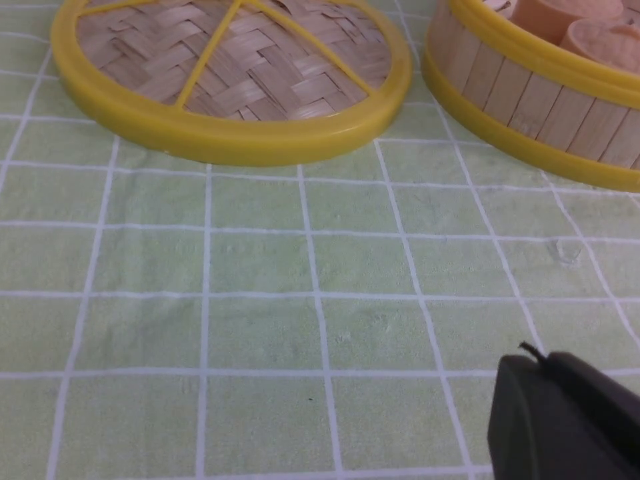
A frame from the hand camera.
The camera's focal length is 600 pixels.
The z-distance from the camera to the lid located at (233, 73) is 32.5 cm.
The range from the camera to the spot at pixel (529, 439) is 9.0 cm.
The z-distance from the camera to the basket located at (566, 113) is 33.3 cm.
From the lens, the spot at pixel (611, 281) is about 30.0 cm away.
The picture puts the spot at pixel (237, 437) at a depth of 21.1 cm.
